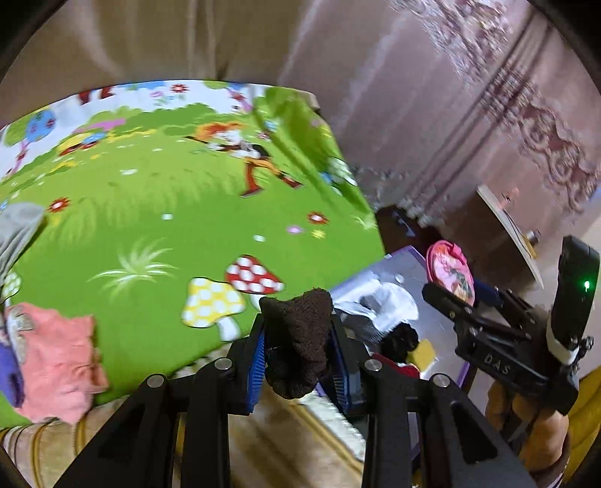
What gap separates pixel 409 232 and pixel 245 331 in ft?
5.902

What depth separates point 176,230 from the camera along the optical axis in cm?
24.4

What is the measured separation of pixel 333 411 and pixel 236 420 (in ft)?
0.282

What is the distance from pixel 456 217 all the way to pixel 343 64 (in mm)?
1539

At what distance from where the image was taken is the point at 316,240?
0.318 metres

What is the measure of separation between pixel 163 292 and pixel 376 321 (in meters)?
0.305

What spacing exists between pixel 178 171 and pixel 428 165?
1.598 metres

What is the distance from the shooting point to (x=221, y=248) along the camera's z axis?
0.254 m

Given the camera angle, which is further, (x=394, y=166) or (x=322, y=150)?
(x=394, y=166)

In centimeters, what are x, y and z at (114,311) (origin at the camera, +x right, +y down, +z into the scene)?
(-17.3, 5.0, 16.6)

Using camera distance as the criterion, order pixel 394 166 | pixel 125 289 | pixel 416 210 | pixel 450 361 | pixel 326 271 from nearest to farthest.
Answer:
pixel 125 289 → pixel 326 271 → pixel 450 361 → pixel 394 166 → pixel 416 210

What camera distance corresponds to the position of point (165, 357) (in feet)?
0.549

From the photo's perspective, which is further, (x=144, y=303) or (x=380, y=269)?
(x=380, y=269)

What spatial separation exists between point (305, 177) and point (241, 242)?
0.200 metres

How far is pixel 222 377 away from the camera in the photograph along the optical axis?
0.226 feet

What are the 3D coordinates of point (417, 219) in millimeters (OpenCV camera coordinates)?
(963, -315, 1649)

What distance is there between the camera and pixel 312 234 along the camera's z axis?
0.321 metres

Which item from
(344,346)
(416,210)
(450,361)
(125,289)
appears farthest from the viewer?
(416,210)

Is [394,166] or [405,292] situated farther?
[394,166]

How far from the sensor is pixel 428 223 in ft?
5.308

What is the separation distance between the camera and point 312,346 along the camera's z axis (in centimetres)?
9.1

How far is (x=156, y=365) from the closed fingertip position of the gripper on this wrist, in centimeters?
13.8

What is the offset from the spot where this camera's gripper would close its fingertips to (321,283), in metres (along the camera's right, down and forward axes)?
(0.031, -0.005, 0.149)

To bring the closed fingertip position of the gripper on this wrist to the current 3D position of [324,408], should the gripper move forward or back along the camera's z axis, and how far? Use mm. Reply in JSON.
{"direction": "forward", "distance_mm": 29}

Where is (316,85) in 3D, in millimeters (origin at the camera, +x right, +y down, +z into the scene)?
(59, -498, 528)

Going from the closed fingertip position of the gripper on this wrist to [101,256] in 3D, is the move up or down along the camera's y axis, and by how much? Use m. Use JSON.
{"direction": "up", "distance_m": 0.038}

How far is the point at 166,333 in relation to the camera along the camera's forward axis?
17.9 centimetres
